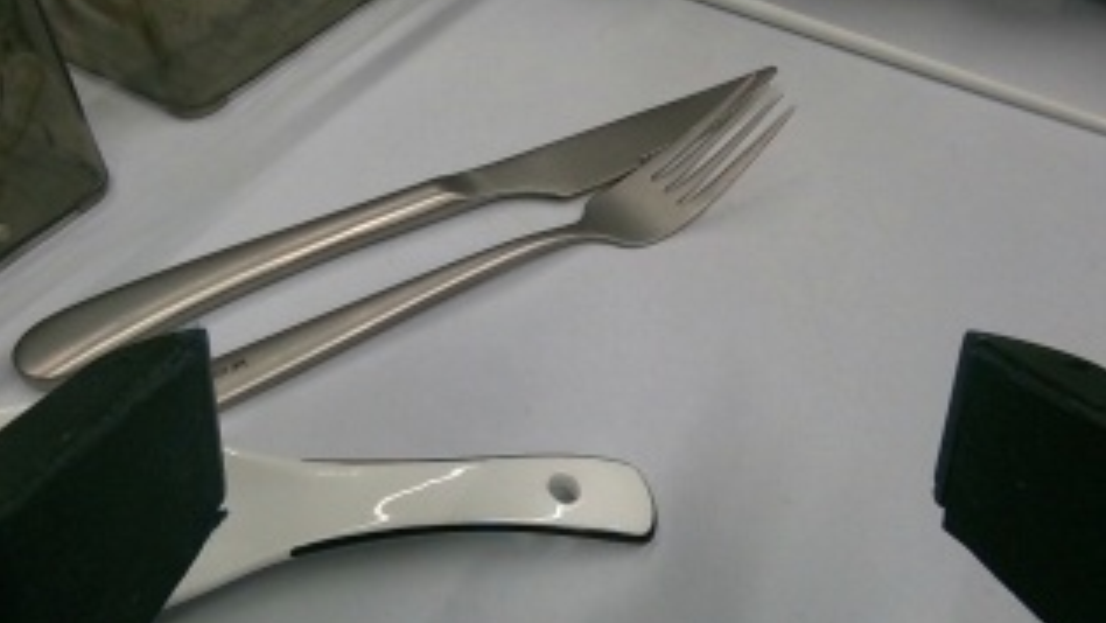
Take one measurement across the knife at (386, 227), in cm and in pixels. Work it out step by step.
True size ≈ 19.8 cm
Edges: (14, 359), (704, 115)
Size in pixels = √((704 − 14)² + (359 − 115)²) = 732 px
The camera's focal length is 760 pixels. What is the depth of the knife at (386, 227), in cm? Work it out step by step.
Depth = focal length × true size ÷ size in pixels = 760 × 19.8 ÷ 732 = 20.6 cm
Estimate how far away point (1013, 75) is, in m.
0.271
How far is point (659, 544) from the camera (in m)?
0.148
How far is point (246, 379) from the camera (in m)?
0.167
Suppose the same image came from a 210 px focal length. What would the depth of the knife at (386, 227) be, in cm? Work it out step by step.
Depth = focal length × true size ÷ size in pixels = 210 × 19.8 ÷ 732 = 5.7 cm
